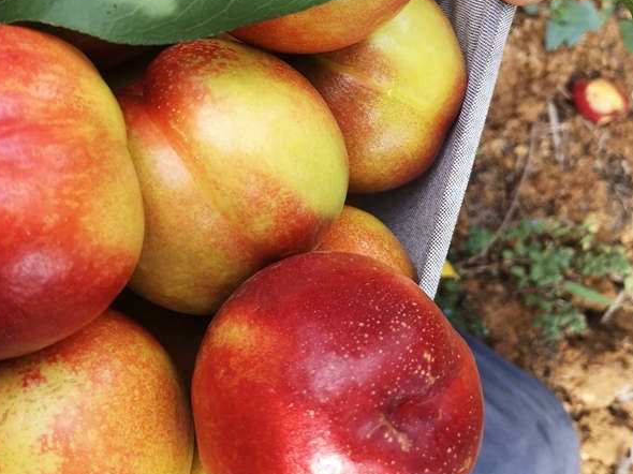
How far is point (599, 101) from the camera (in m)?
0.615
